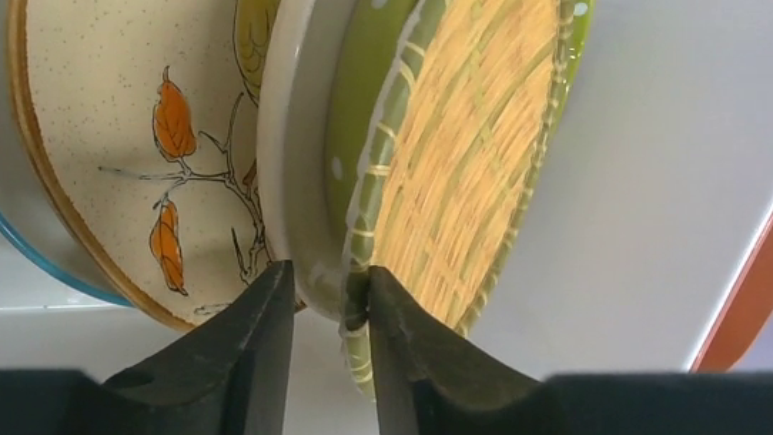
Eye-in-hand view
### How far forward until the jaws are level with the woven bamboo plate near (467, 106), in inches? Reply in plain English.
Looking down the gripper's axis, the fingertips are behind the woven bamboo plate near (467, 106) by 2 inches.

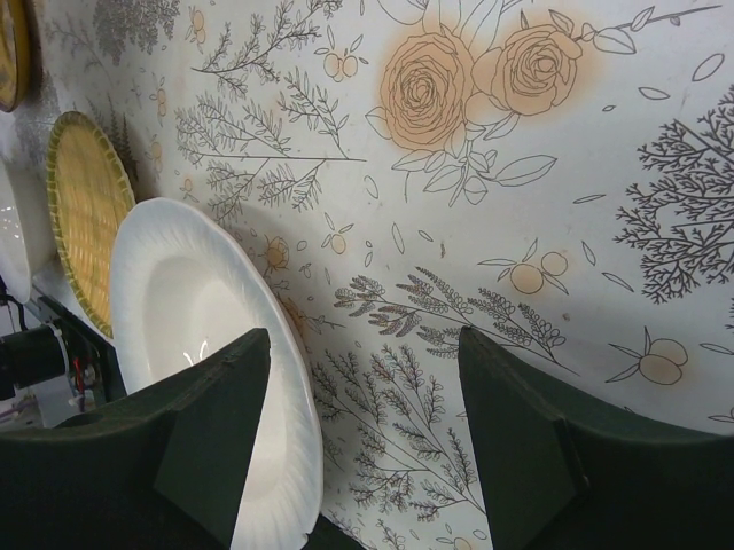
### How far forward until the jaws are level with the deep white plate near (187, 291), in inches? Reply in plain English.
Looking down the gripper's axis, the fingertips are behind the deep white plate near (187, 291) by 4 inches.

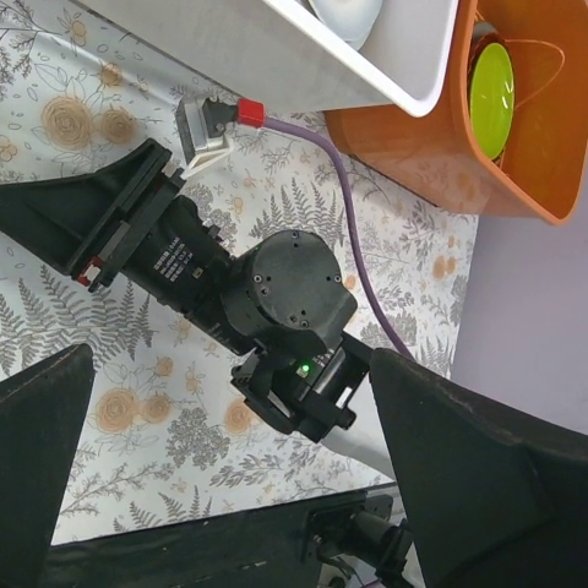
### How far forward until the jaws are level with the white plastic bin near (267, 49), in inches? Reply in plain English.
Looking down the gripper's axis, the fingertips are behind the white plastic bin near (267, 49) by 10 inches.

